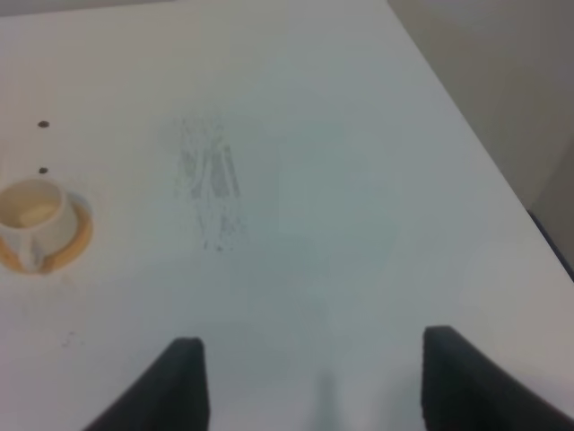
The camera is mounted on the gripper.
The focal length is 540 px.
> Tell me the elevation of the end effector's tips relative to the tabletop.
8.9 inches
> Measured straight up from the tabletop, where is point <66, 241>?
0.6 inches
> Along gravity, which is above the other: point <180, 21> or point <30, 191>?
point <30, 191>
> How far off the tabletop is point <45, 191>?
1.2 inches
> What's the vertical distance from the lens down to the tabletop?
13.2 inches
